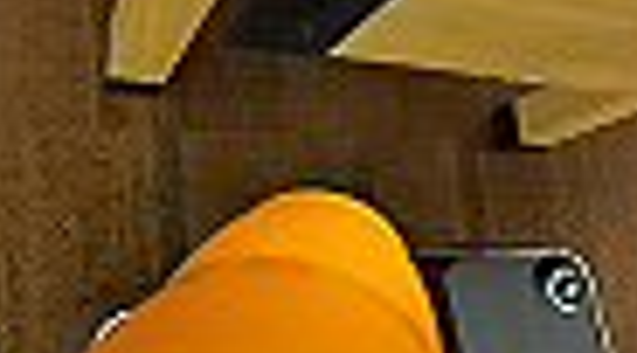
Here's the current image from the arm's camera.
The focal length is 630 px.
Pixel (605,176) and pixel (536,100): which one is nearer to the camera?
pixel (536,100)
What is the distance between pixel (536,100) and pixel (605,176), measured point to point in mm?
299
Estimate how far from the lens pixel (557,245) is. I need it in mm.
1182
